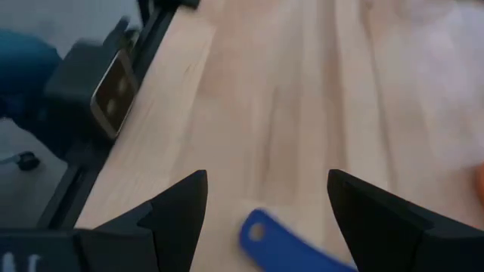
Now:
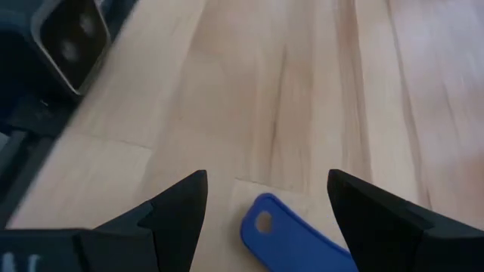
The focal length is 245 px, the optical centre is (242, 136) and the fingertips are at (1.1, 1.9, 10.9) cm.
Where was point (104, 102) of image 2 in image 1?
[133, 140]
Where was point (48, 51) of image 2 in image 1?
[101, 110]
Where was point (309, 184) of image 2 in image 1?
[297, 200]
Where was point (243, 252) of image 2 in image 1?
[240, 257]
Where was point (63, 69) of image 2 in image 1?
[106, 122]
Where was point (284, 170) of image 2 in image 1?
[275, 189]
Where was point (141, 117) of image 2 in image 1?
[161, 151]
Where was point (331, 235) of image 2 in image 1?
[316, 243]
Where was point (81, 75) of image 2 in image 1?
[118, 124]
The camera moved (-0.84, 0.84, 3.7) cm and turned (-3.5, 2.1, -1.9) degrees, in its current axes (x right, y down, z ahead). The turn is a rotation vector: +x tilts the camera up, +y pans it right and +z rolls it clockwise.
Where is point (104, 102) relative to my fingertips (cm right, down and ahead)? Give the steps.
Match in image 1: (133, 140)
Lens distortion: small
With the camera's turn undone = (133, 140) rotated by (3.5, -2.1, 1.9) degrees = (122, 121)
Parallax in y = 121 − 102 = 19 px
Pixels from centre = 121 − 136 = -15 px
Depth = (focal length × move down − pixels from centre × move ahead) / parallax = (245 × 0.84 − (-15) × 3.7) / 19 = (205.8 − (-55.5)) / 19 = 261.3 / 19 = 13.8 cm
Right of the camera = (x − centre x) × depth / focal length = (104 − 242) × 13.8 / 245 = -7.8 cm
Down from the camera = (y − centre y) × depth / focal length = (102 − 136) × 13.8 / 245 = -1.9 cm
Offset = (right, down, depth) − fingertips = (-7.8, -1.9, 13.8) − (1.1, 1.9, 10.9) = (-8.9, -3.8, 2.9) cm
Between the fingers? no
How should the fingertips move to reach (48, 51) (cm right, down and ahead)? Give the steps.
Match in image 1: (101, 110)
Lens distortion: small
With the camera's turn undone = (101, 110) rotated by (3.5, -2.1, 1.9) degrees = (89, 89)
Parallax in x = 89 − 48 = 41 px
Pixels from centre = 89 − 242 = -153 px
Depth = (focal length × move right − pixels from centre × move ahead) / parallax = (245 × (-0.84) − (-153) × 3.7) / 41 = (-205.8 − (-566.1)) / 41 = 360.3 / 41 = 8.8 cm
Right of the camera ≈ -7.1 cm
Down from the camera ≈ -3.1 cm
Offset = (right, down, depth) − fingertips = (-7.1, -3.1, 8.8) − (1.1, 1.9, 10.9) = (-8.2, -5.0, -2.1) cm
Between the fingers? no
